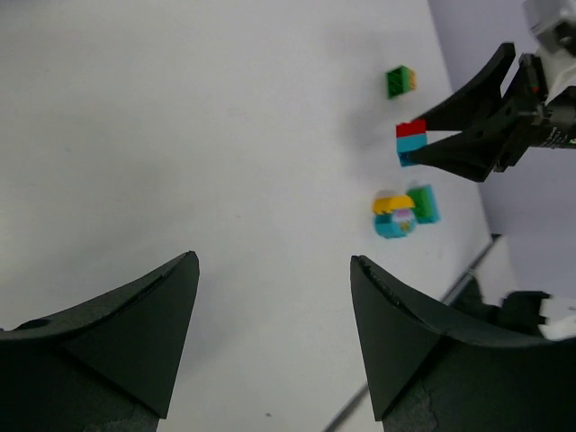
Of the two, point <331, 187> and point <544, 269>, the one nearest the camera is point <331, 187>.
Along the camera's viewing axis, point <49, 332> is 6.7 cm out.
From point <255, 346> to point <554, 193> it is 70.1 cm.
Seen from the camera, point <167, 331> lies at a depth of 11.6 cm.
Looking at point <542, 177> and point <255, 346>, the camera sits closer to point <255, 346>.
The segment joining point <542, 177> and point <331, 187> has a length of 53.0 cm.
By my estimate, point <554, 193> is 71.4 cm from the camera.
